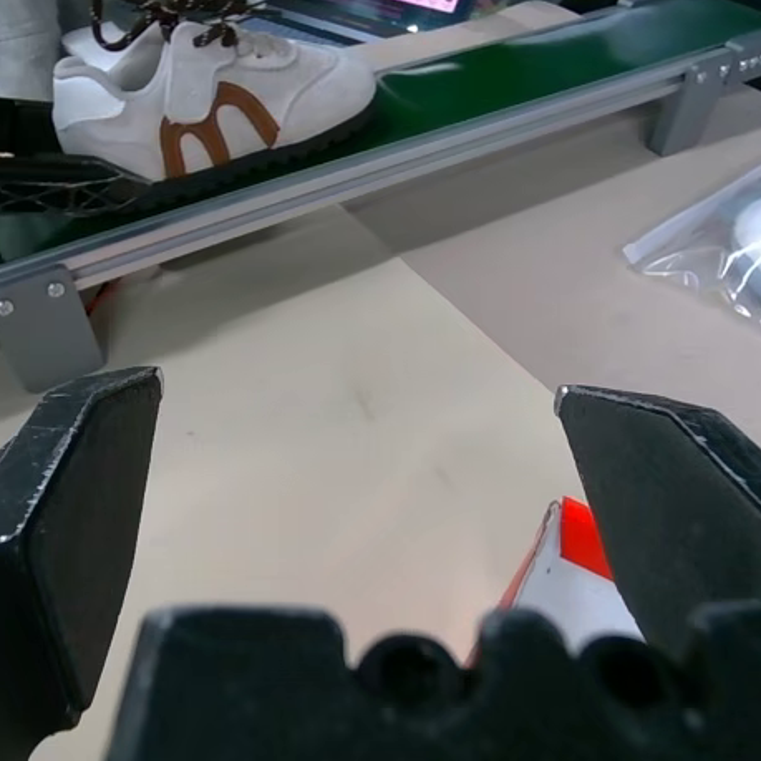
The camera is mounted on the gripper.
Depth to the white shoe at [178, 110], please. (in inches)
About 11.3 inches from the camera.
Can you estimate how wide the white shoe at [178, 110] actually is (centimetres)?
Just about 6.0 centimetres.
